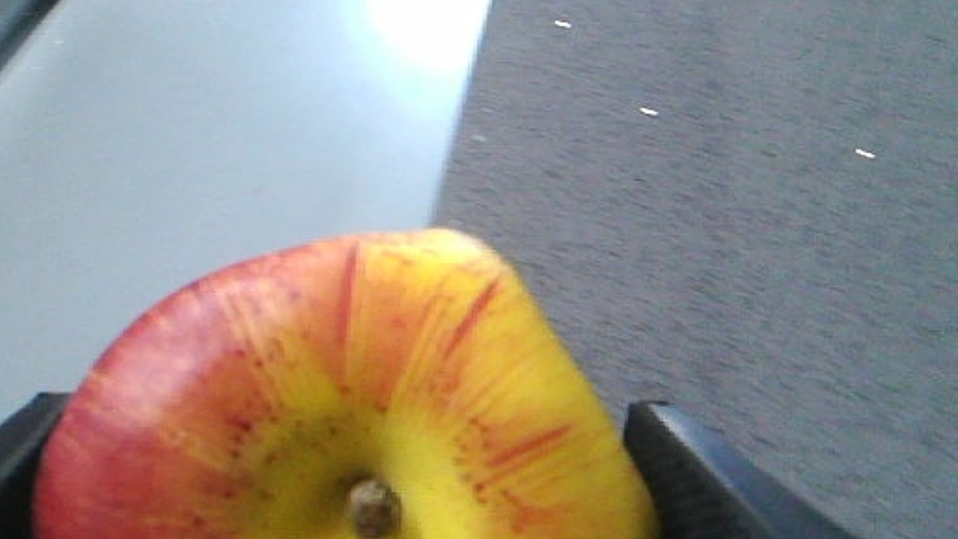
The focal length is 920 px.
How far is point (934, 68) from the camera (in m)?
0.708
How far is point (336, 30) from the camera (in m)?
2.195
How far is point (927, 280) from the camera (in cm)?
56.6
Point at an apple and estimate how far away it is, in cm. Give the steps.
Location: (338, 485)
Endpoints: (41, 469), (634, 469)
Span in the image = 634 - 41 = 593 px
Actual span ≈ 6.2 cm
Distance from the camera = focal length × actual span / span in the image = 920 × 6.2 / 593 = 9.6 cm
